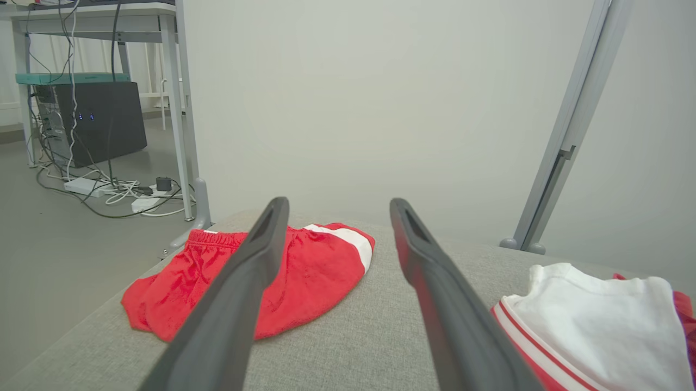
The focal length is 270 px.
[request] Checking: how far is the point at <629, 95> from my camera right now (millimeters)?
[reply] About 545 millimeters.
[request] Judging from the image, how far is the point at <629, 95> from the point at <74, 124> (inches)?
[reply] Somewhere around 88.7 inches.
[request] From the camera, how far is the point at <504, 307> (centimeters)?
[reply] Roughly 25.6 centimeters from the viewpoint.
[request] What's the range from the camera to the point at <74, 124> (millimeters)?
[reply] About 1378 millimeters.
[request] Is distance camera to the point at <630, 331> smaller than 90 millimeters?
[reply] no
